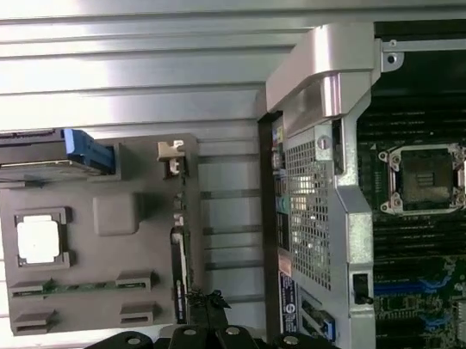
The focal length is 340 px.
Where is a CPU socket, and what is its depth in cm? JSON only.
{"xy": [425, 172], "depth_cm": 36.4}
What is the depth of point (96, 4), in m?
0.370
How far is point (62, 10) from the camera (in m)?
0.370
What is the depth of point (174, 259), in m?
0.301
